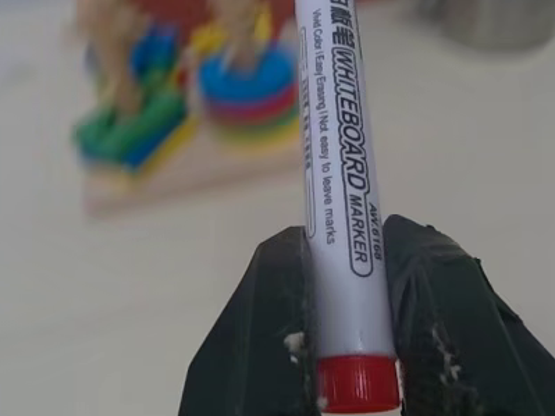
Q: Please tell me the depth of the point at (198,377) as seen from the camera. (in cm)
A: 6.4 cm
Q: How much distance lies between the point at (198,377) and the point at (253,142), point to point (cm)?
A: 20.8 cm
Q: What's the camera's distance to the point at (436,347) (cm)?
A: 6.5 cm
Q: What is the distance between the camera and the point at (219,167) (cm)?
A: 26.3 cm
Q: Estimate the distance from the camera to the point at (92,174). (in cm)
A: 29.3 cm
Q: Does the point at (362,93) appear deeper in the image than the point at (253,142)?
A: no
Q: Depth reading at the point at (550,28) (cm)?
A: 34.0 cm
